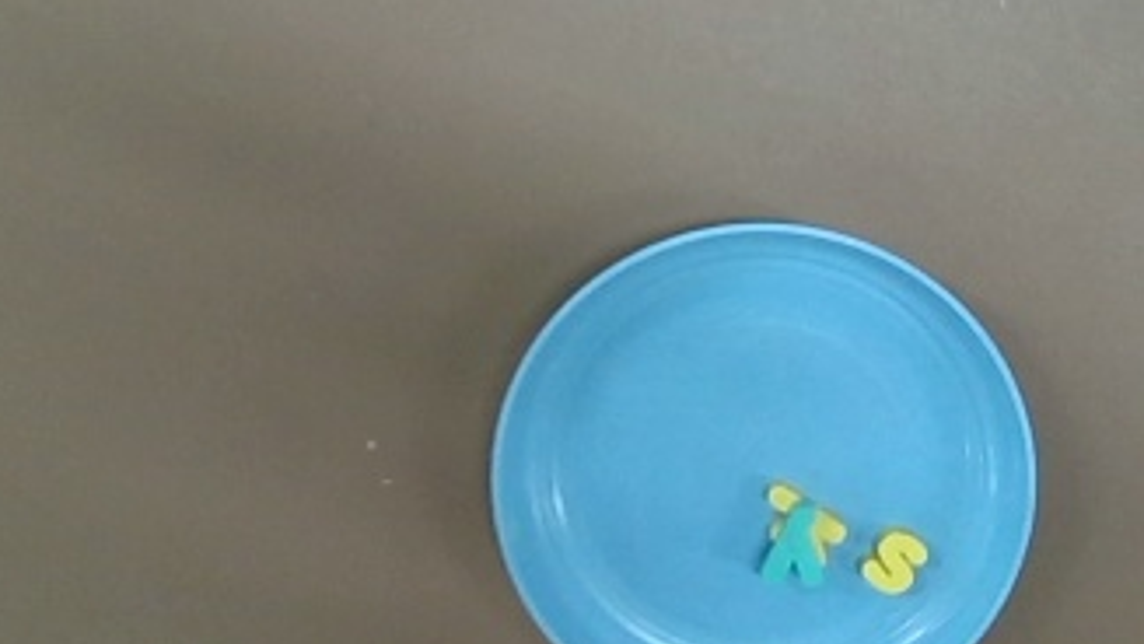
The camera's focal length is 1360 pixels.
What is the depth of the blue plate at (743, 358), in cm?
49.8
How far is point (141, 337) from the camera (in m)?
0.528
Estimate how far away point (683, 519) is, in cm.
52.0
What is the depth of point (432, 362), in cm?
52.2
